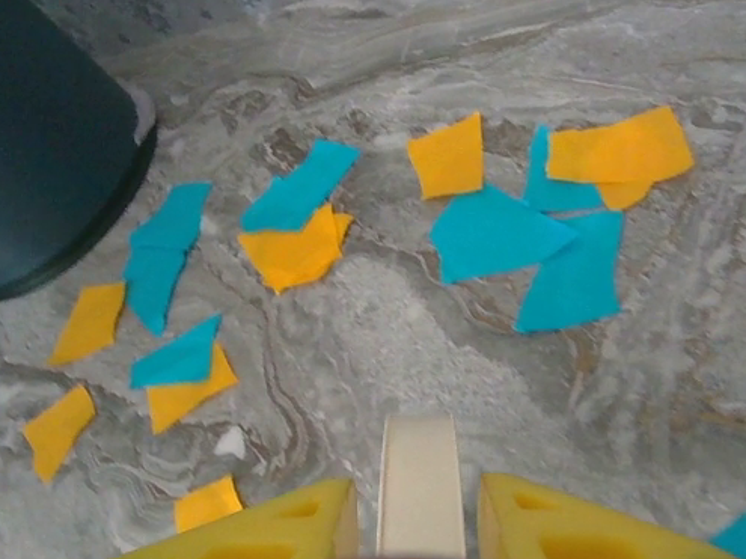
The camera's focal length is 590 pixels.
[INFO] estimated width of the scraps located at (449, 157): 4.5 centimetres
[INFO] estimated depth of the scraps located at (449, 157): 37.5 centimetres
